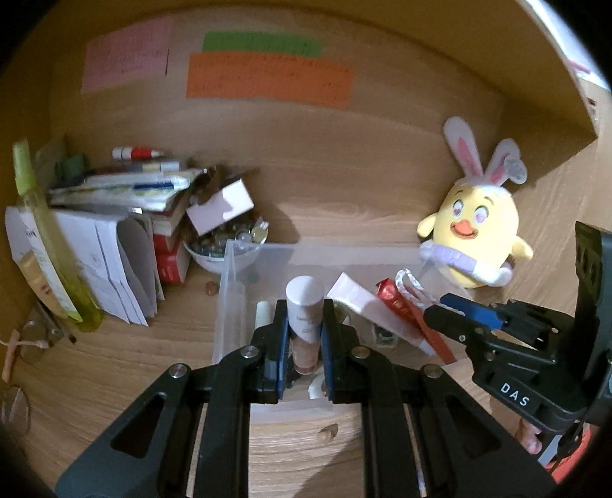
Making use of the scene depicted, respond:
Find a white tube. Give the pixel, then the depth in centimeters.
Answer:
[367, 307], 24.6 centimeters

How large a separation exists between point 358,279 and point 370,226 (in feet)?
0.449

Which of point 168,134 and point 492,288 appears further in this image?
point 492,288

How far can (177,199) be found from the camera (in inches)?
8.67

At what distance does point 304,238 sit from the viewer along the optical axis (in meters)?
0.379

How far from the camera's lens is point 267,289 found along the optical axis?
271 millimetres

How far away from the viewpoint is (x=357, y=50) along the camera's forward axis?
21.8cm

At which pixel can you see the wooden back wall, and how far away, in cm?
(344, 153), 30.9 cm

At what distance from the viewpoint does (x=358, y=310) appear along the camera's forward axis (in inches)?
9.56

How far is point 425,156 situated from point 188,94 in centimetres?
35.8

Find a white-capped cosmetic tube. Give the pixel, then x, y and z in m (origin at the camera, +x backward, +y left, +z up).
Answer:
(305, 307), at (-0.091, 0.000, -0.023)

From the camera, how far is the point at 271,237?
363 mm

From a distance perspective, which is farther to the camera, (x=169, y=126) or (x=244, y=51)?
(x=169, y=126)

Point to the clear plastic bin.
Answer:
(230, 291)

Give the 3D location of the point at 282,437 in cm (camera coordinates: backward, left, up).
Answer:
(-15.1, 2.0, -16.0)

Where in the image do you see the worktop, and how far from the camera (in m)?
(298,444), 0.147 m

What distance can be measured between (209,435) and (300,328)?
0.064 meters

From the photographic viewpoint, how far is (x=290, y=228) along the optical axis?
364 millimetres

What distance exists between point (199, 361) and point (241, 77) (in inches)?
12.53

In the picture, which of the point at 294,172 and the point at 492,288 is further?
the point at 492,288

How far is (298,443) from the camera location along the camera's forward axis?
147mm

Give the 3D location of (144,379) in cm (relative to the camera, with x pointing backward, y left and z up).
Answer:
(-16.1, 15.7, -12.8)
